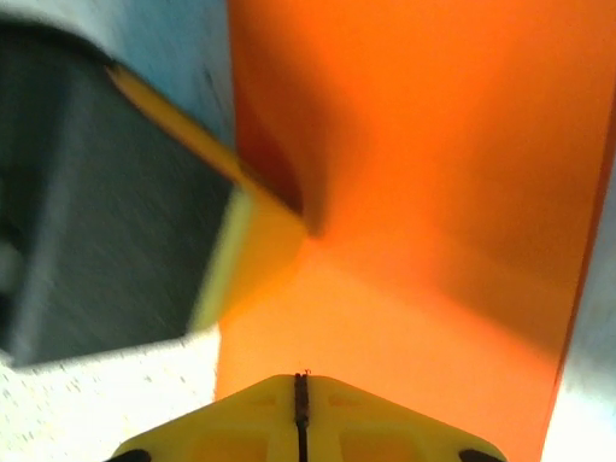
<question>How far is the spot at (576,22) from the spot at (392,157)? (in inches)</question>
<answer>~1.9 in</answer>
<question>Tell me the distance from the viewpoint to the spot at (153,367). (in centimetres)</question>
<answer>~18.6 cm</answer>
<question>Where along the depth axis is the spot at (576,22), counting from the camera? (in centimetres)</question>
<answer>~9.7 cm</answer>
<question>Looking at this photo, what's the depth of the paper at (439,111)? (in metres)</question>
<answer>~0.115 m</answer>
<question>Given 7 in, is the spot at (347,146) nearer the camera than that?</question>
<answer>yep</answer>
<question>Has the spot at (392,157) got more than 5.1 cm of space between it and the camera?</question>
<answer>yep</answer>
